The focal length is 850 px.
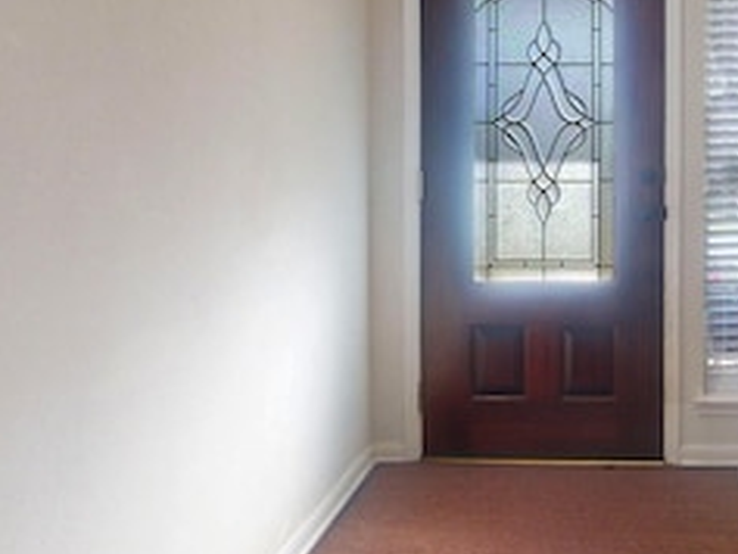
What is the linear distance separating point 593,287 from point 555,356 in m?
0.31

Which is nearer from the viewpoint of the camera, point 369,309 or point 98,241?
point 98,241

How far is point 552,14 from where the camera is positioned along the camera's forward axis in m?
3.18

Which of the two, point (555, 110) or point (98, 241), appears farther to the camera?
point (555, 110)

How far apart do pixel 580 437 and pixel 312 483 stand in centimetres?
108

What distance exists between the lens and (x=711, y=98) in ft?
9.97

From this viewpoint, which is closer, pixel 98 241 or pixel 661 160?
pixel 98 241

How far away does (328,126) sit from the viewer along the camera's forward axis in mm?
2936

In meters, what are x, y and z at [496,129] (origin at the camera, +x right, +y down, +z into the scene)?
(0.51, -0.58, 3.30)

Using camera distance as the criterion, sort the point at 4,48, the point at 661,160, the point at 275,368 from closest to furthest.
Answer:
the point at 4,48
the point at 275,368
the point at 661,160

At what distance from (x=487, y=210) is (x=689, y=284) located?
2.79 ft

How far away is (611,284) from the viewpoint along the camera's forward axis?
3.24 m

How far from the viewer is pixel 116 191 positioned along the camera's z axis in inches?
68.5

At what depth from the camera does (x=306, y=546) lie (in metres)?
2.76

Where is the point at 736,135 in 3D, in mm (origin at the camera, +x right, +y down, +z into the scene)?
(1411, -540, 3032)

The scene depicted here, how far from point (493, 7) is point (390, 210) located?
897 mm

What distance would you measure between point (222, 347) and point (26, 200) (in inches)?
30.5

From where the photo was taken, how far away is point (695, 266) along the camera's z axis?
10.3 feet

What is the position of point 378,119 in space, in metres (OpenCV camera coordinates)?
(0.05, -0.63, 3.41)

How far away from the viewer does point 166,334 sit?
194 cm

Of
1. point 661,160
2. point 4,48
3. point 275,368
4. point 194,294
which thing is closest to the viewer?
point 4,48

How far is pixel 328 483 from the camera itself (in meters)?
3.00

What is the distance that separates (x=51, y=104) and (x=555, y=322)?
221 cm
